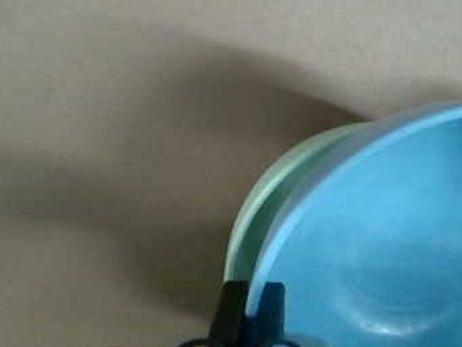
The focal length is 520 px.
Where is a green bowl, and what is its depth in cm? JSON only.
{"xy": [288, 169], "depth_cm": 20.5}
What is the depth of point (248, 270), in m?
0.19
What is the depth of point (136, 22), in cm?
22.3
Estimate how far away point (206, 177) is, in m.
0.25
